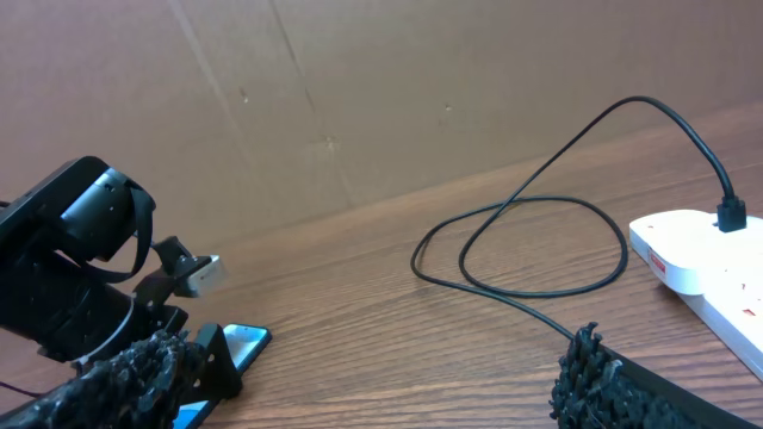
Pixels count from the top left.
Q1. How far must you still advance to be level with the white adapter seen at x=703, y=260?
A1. 146 mm

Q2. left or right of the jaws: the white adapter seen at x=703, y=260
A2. right

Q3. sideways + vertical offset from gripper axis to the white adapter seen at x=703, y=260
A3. right: 213 mm, down: 62 mm

